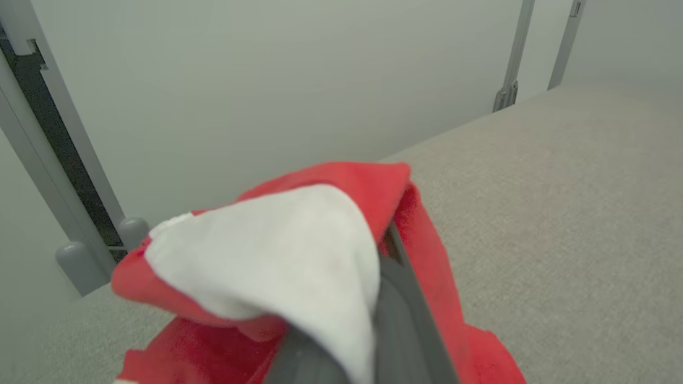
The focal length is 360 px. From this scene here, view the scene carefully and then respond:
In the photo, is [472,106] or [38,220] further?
[472,106]

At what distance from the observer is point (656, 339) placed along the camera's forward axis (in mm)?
207

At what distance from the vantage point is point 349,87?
0.686 m

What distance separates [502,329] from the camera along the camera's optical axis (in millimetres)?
223

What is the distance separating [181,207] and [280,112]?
225mm

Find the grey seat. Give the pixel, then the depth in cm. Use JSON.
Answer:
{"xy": [628, 224], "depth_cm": 29.6}

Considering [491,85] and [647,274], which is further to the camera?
[491,85]

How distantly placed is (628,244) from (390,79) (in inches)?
22.21

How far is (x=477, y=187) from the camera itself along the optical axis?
359mm

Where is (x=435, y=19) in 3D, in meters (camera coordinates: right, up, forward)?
(0.200, 0.368, 0.740)

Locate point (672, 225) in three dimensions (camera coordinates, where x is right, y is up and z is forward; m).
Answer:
(0.303, -0.031, 0.294)

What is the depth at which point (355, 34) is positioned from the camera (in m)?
0.634

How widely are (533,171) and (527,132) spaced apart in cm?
11.6

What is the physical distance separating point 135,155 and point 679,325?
60.7cm

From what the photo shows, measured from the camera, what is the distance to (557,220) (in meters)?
0.307

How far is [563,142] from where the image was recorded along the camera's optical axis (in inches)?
16.98

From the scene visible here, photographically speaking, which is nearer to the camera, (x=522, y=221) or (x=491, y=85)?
(x=522, y=221)

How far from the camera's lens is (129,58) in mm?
446

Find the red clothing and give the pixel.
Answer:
[253, 259]
